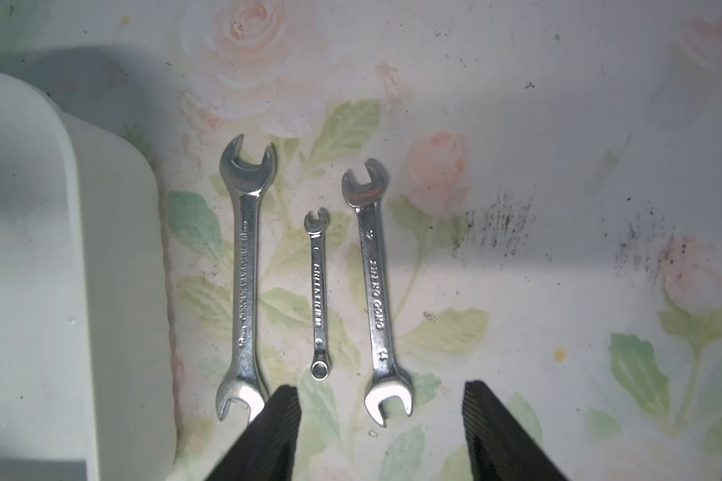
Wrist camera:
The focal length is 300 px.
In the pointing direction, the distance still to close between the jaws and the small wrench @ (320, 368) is 6.9 cm.
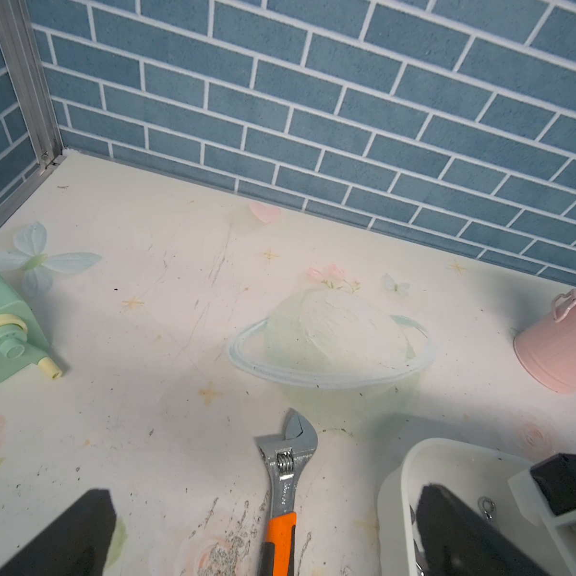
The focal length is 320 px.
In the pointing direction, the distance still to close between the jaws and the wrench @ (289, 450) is 14.7 cm.
